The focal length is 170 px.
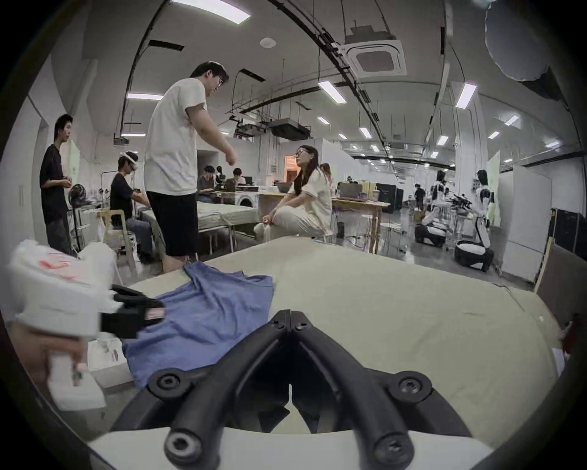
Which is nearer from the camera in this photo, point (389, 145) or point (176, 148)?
point (176, 148)

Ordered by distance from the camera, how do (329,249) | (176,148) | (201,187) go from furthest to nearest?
1. (201,187)
2. (329,249)
3. (176,148)

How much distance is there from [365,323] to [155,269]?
1910 mm

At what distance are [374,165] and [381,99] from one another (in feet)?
10.798

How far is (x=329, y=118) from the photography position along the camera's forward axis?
21.489 feet

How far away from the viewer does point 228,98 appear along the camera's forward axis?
4.989 metres

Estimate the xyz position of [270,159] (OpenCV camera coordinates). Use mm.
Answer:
(-1011, -3360, 7201)

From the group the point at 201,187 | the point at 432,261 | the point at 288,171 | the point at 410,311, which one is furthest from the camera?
the point at 288,171

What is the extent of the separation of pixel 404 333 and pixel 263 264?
0.643 m

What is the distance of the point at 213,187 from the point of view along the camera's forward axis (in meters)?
3.414

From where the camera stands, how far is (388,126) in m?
6.223

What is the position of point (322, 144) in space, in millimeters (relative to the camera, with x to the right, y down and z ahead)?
(1166, -3641, 6311)

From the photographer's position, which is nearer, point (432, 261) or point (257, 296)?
point (257, 296)

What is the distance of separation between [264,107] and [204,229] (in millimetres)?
7130

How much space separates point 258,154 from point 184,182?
7380 millimetres

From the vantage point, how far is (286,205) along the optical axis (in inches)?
53.18

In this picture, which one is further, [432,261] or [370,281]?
[432,261]

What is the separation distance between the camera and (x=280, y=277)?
70.4 centimetres

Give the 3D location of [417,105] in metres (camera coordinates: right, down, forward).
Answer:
(4.538, -4.775, 4.102)

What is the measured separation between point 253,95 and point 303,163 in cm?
643.4

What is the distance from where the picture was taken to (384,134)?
675.4 cm

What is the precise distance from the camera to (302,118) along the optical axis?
6686mm

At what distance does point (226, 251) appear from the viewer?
216.7 cm
